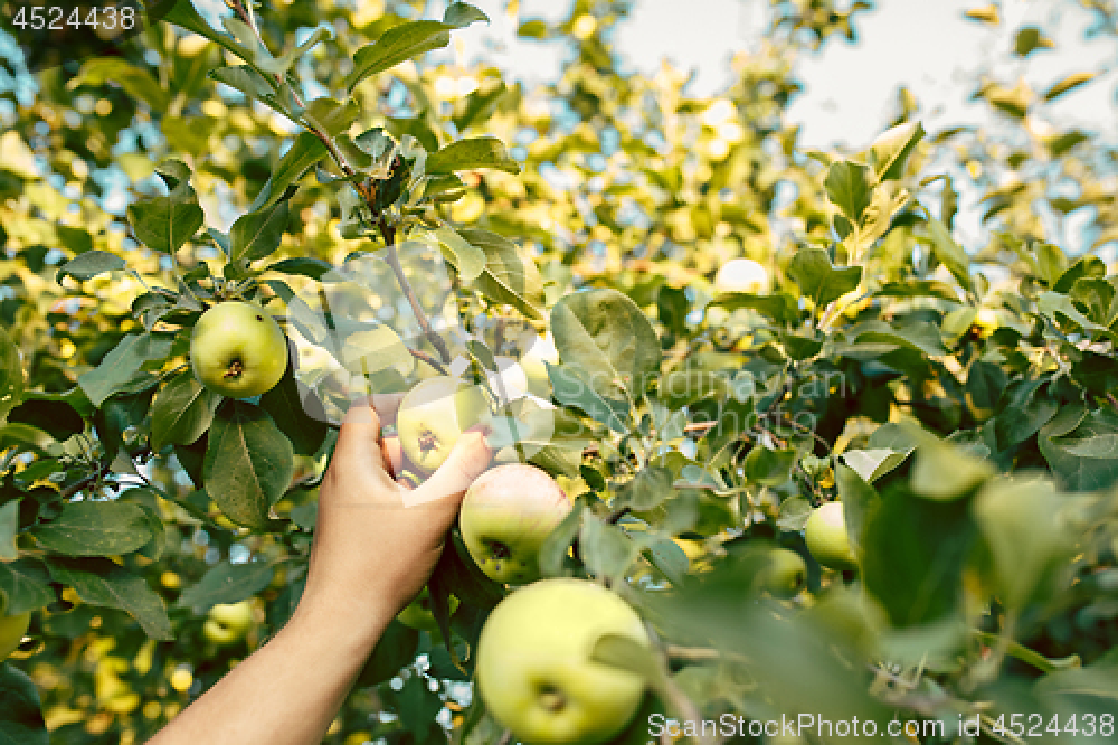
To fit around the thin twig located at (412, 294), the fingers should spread 0.7 cm.
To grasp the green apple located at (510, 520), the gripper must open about 7.0 cm.
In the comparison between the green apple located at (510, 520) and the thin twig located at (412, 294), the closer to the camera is the green apple.
